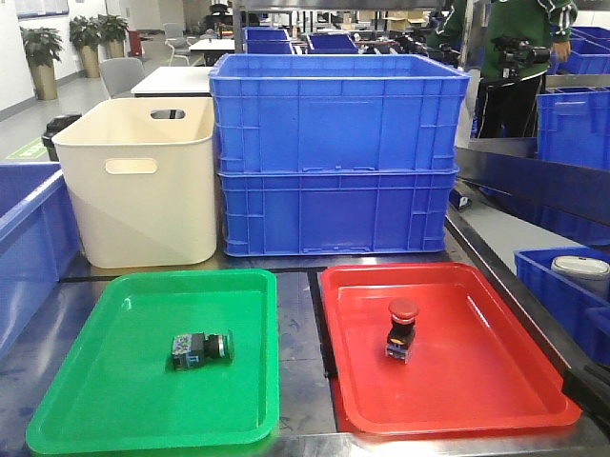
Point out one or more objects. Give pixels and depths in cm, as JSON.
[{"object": "red mushroom push button", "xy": [403, 311], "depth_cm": 59.6}, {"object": "green mushroom push button", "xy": [188, 349], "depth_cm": 60.6}, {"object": "green plastic tray", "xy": [120, 379], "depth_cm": 59.6}, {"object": "blue bin", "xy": [576, 311], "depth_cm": 101.1}, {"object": "cream plastic storage basket", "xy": [140, 177], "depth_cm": 74.9}, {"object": "white cylindrical container", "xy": [592, 273], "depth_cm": 114.4}]
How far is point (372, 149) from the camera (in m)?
0.794
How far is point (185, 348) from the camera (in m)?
0.608
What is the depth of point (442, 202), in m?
0.844
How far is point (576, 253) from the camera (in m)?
1.274
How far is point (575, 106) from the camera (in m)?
0.926
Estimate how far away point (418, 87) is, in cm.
76.0
